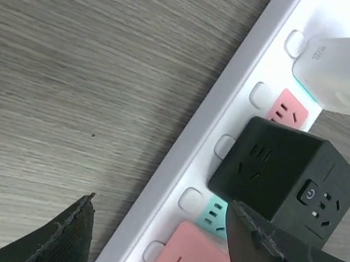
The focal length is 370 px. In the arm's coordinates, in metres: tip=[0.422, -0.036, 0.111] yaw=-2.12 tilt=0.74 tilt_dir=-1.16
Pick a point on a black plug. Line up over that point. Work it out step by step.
Black plug: at (286, 180)
Going straight down, the gripper lands at: (92, 149)
Offset right in the picture ≈ 0.083 m
Offset up in the picture ≈ -0.007 m
Picture right, in the arm's axes = (cos(yaw), sin(yaw)) = (cos(-2.12), sin(-2.12)) = (-0.522, -0.853)
Picture up, in the arm's axes = (-sin(yaw), cos(yaw)) = (0.853, -0.522)
Move = offset right × picture right + offset up × picture up = 0.083 × (-0.522, -0.853) + (-0.007) × (0.853, -0.522) = (-0.049, -0.067) m
Goal = tip + move = (0.422, -0.036) + (-0.049, -0.067) = (0.373, -0.103) m
Length of the move = √((-0.049)² + (-0.067)²) = 0.083 m
Lined up already (within 0.02 m)? 0.083 ≥ 0.02, so no
